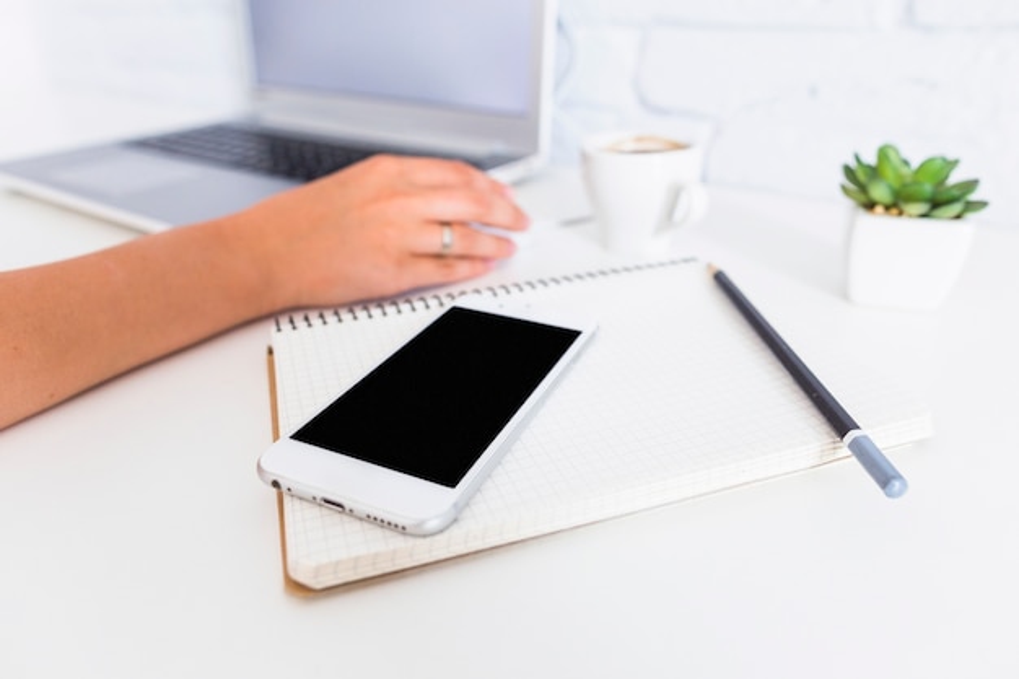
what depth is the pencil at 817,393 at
Roughly 13.8 in.
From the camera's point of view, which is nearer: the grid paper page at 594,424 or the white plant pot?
The grid paper page sits closer.
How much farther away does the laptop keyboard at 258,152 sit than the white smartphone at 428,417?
About 13.0 in.
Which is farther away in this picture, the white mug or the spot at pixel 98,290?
The white mug sits farther back.
